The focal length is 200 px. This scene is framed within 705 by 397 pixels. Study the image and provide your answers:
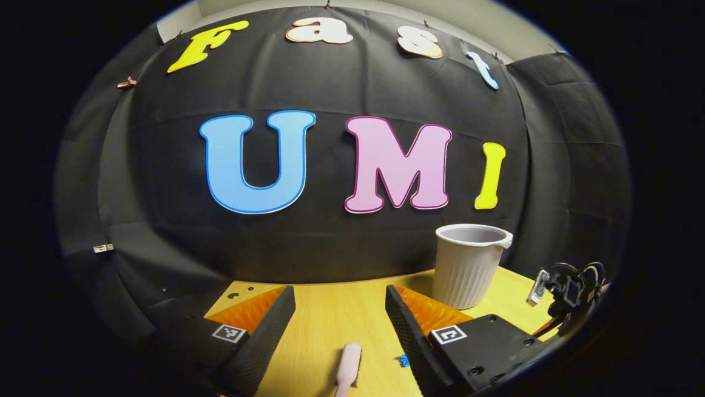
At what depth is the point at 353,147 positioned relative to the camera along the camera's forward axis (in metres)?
0.522

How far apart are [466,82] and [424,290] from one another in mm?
923

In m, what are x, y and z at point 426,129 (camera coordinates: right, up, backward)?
(0.238, 0.249, -0.554)

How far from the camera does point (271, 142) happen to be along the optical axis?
0.459 metres

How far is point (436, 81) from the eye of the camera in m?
0.534

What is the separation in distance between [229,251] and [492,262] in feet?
2.524

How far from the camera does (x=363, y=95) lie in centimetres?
49.0

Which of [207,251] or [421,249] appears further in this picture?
[421,249]

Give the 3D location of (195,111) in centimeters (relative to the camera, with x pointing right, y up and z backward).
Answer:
(-44.4, 28.9, -36.3)

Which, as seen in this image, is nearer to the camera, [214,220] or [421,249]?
[214,220]

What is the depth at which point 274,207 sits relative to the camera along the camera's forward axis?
19.64 inches

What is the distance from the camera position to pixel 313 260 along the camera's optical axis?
596mm

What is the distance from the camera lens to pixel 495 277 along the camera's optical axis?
563mm

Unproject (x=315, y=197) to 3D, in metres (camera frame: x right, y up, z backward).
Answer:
(-0.104, 0.003, -0.534)

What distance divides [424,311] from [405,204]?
1.729 ft

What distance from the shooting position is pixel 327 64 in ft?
1.474

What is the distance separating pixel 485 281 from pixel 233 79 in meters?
0.965

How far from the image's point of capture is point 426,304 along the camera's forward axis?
4.06 inches

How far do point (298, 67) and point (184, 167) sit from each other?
1.538ft

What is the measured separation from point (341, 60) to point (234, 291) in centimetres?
94.2
